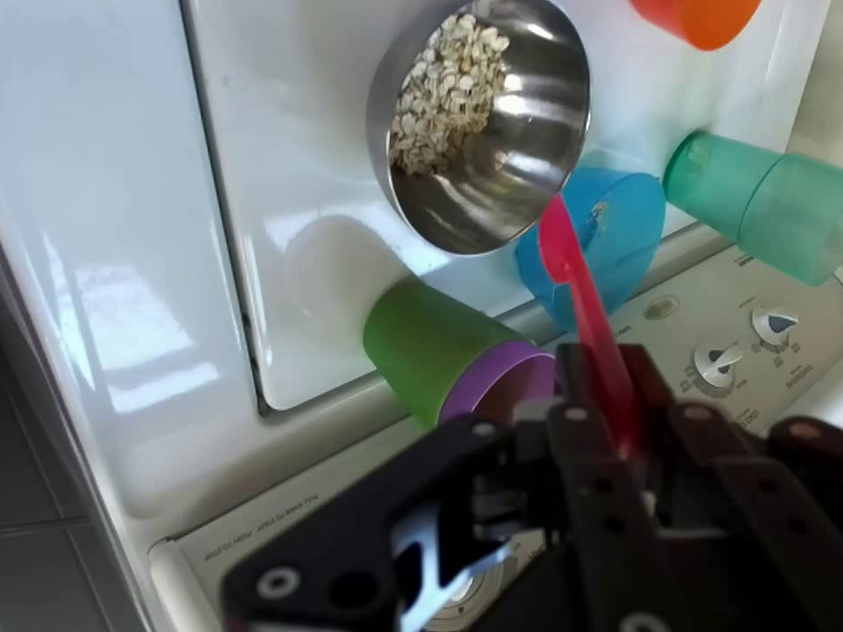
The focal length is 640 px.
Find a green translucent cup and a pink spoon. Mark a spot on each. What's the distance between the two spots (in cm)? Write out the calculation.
Green translucent cup: pixel (785, 203), depth ≈ 46.1 cm
Pink spoon: pixel (598, 332), depth ≈ 16.8 cm
Offset across the image ≈ 20.6 cm
Depth offset = 46.1 - 16.8 = 29.3 cm
Distance = √(offset across the image² + depth offset²) = √(20.6² + 29.3²) = 35.8 cm
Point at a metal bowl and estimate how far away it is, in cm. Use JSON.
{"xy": [472, 204], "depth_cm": 34.5}
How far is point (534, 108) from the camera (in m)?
0.335
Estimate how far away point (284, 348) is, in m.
0.350
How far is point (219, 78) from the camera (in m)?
0.265
